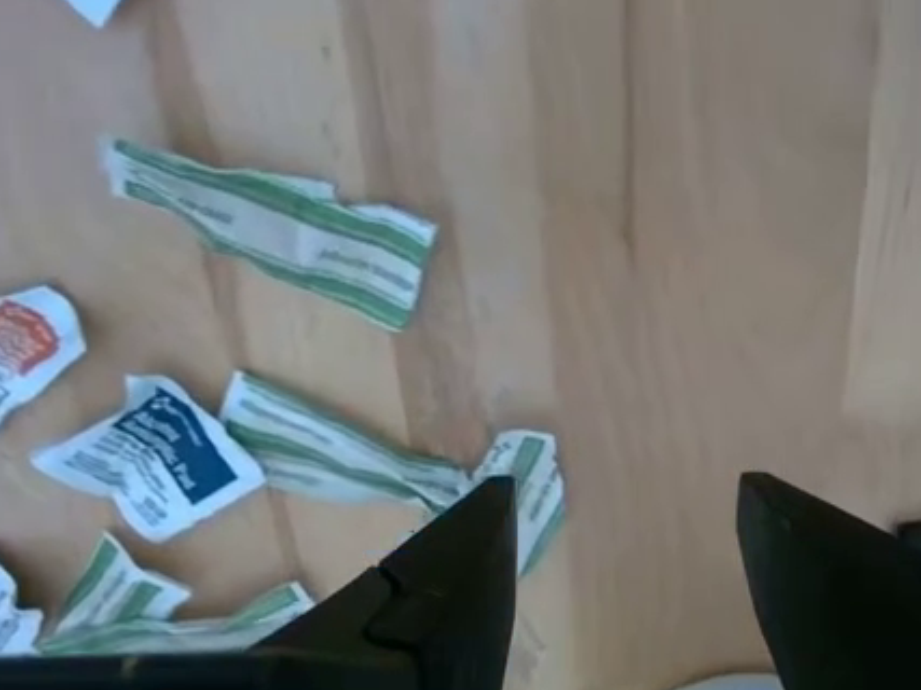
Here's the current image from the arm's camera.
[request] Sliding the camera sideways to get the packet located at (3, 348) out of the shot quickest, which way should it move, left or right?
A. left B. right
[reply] B.
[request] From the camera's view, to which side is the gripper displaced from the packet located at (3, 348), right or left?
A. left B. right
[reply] B.
